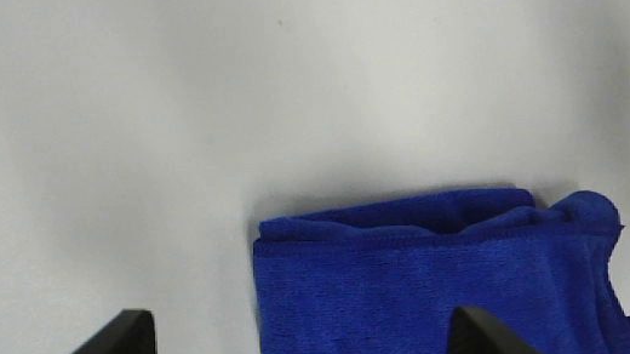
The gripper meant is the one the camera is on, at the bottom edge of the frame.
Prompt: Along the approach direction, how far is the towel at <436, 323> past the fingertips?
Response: Approx. 12.5cm.

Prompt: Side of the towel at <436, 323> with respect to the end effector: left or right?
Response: Right.

